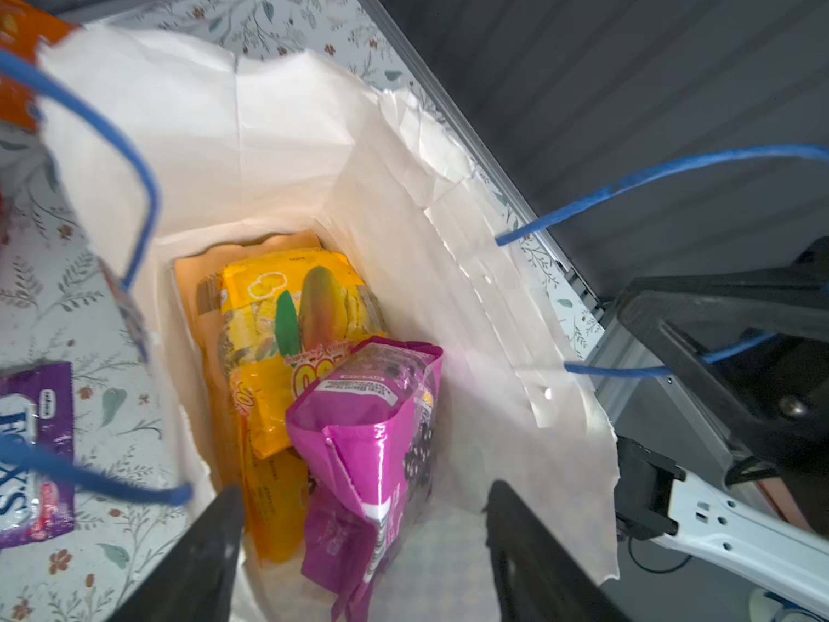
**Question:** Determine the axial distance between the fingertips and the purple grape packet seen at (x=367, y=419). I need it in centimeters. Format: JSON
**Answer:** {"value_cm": 8.9}

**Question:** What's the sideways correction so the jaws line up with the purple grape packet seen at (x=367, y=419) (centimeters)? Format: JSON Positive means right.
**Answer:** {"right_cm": 0.3}

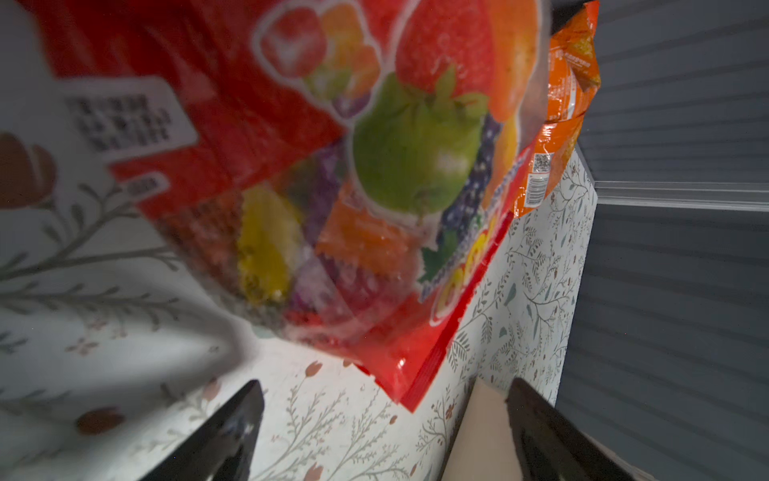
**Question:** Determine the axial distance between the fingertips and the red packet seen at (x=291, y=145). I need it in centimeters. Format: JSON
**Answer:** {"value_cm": 0.8}

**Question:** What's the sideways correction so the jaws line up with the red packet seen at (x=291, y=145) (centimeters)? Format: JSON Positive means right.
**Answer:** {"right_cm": -2.2}

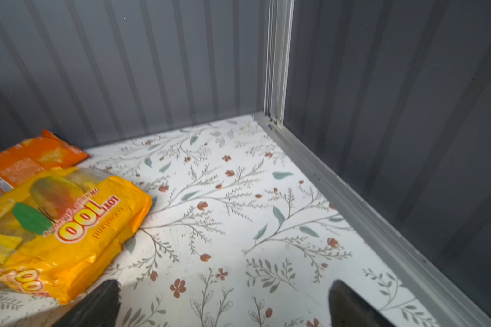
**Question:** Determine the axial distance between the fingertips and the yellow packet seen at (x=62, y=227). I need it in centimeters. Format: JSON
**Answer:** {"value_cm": 10.7}

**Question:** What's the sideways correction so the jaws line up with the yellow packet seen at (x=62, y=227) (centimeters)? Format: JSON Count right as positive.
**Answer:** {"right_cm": -16.0}

